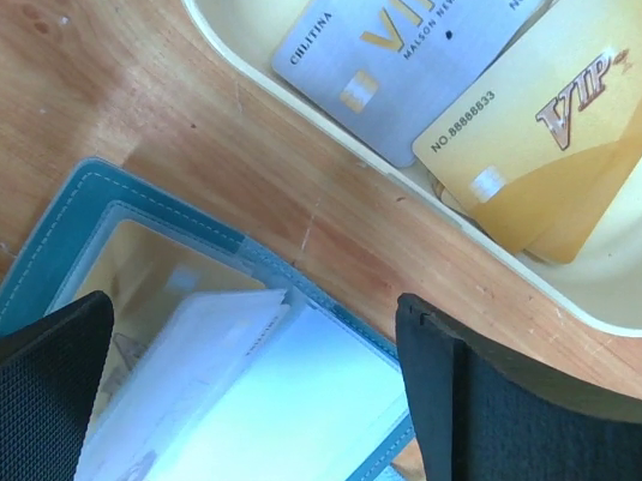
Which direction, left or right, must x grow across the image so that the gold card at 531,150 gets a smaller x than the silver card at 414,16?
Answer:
left
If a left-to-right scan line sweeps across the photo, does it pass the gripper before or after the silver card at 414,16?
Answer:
before
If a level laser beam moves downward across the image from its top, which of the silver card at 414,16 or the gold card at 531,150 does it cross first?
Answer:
the silver card
